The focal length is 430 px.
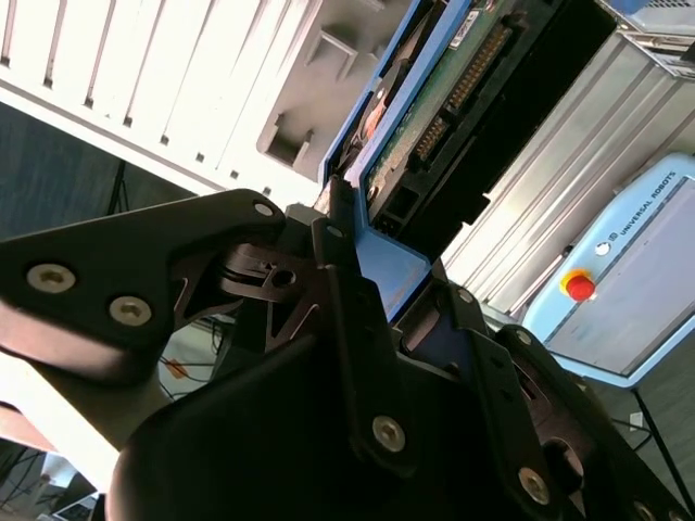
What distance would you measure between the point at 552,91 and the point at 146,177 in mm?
1384

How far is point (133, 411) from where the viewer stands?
66 mm

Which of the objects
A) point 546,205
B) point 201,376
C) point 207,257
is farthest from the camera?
point 201,376

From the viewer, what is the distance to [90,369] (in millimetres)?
65

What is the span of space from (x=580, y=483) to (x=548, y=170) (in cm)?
44.9

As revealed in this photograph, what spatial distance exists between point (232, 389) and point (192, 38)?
42.9cm

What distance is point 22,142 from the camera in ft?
4.12

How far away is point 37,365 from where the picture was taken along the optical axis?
2.54 inches

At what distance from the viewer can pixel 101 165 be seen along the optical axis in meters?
1.29

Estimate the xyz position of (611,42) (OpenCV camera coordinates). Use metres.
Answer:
(0.257, -0.209, 0.412)

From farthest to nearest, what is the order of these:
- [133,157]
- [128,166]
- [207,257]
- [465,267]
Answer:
1. [128,166]
2. [465,267]
3. [133,157]
4. [207,257]

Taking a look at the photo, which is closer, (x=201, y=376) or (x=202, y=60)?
(x=202, y=60)

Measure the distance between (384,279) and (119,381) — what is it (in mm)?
86

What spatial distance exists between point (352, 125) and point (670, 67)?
1.205 ft

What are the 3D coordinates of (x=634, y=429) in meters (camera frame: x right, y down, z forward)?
(1.222, 0.726, 1.802)

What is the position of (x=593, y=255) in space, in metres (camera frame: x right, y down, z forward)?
(0.283, -0.003, 0.488)

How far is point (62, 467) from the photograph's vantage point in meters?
1.73

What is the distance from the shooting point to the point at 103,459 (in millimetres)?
63

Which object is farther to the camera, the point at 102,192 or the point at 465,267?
the point at 102,192

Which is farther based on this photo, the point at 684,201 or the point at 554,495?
the point at 684,201

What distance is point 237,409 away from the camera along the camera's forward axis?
6.4cm

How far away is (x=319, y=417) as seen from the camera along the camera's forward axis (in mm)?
70

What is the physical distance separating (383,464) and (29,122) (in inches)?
60.60
